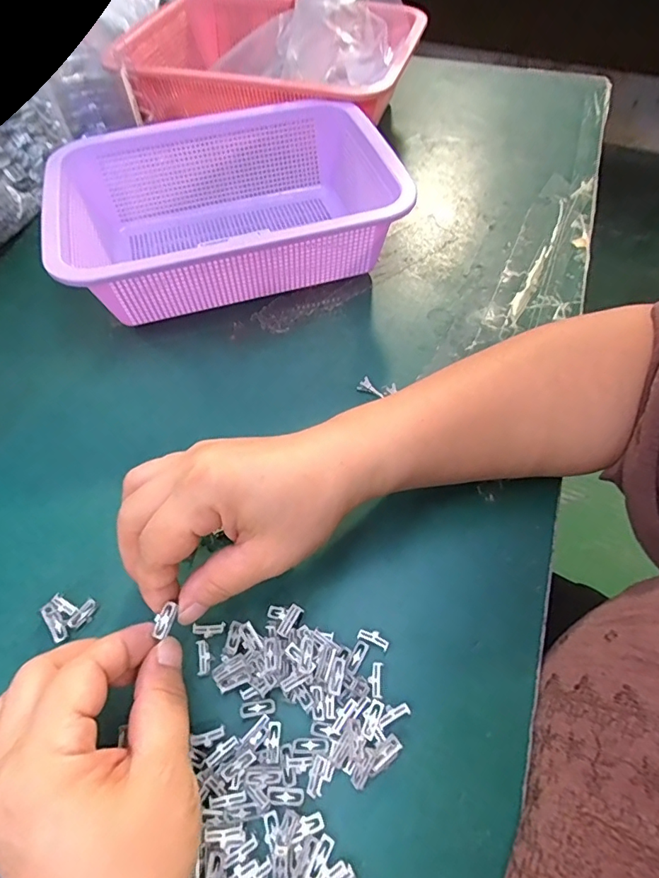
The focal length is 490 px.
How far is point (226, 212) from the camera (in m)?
0.368
